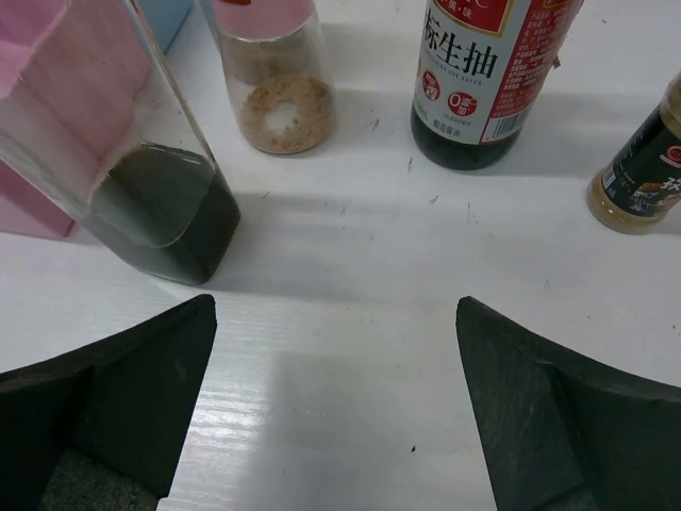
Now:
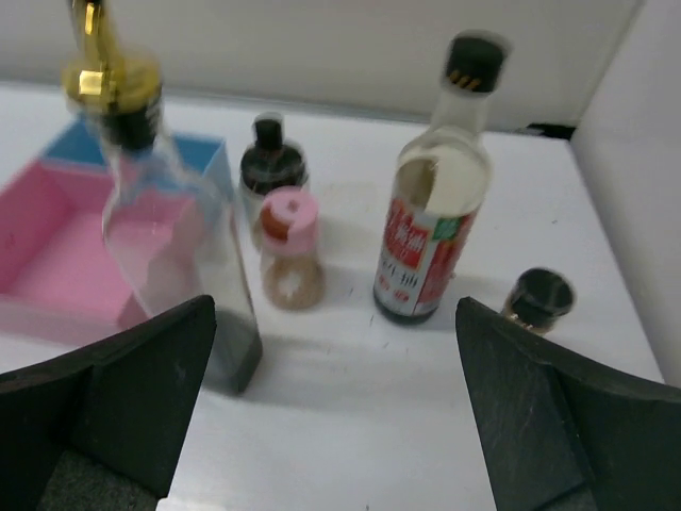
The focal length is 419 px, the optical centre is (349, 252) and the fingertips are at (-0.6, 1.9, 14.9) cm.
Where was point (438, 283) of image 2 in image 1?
[532, 72]
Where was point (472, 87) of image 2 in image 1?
out of view
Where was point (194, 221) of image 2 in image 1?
out of view
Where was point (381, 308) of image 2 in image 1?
[425, 139]
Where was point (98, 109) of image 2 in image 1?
out of view
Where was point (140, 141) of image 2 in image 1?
out of view
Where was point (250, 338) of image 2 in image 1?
[203, 190]
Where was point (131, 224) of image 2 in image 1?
out of view
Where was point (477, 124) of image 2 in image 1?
out of view
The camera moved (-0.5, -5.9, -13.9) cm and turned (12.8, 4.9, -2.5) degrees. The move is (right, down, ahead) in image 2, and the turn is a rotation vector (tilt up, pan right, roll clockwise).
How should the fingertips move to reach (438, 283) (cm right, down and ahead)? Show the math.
In image 1: (532, 72)
Lens distortion: small
Without the rotation = (532, 72) rotated by (-12.8, -4.9, 2.5) degrees = (486, 185)
Disparity in y = 185 - 283 = -98 px
Pixels from centre = 185 - 252 = -67 px
Depth = (focal length · move down - pixels from centre · move ahead) / disparity = (419 · (-5.9) - (-67) · (-13.9)) / (-98) = (-2472.1 - 931.3) / (-98) = -3403.4 / (-98) = 34.7 cm
Right of the camera = (x - centre x) · depth / focal length = (438 - 349) · 34.7 / 419 = 7.4 cm
Down from the camera = (y - centre y) · depth / focal length = (283 - 252) · 34.7 / 419 = 2.6 cm
Offset = (right, down, depth) - fingertips = (7.4, 2.6, 34.7) - (-0.6, 1.9, 14.9) = (8.0, 0.7, 19.8) cm
Between the fingers? no
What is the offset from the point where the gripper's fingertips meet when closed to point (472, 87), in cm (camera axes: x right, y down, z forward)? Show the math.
In image 1: out of view, so can't triangulate
Estimated depth ≈ 22.2 cm
Right of the camera = (x - centre x) · depth / focal length = (472 - 349) · 22.2 / 419 = 6.5 cm
Down from the camera = (y - centre y) · depth / focal length = (87 - 252) · 22.2 / 419 = -8.7 cm
Offset = (right, down, depth) - fingertips = (6.5, -8.7, 22.2) - (-0.6, 1.9, 14.9) = (7.1, -10.6, 7.3) cm
Between the fingers? no
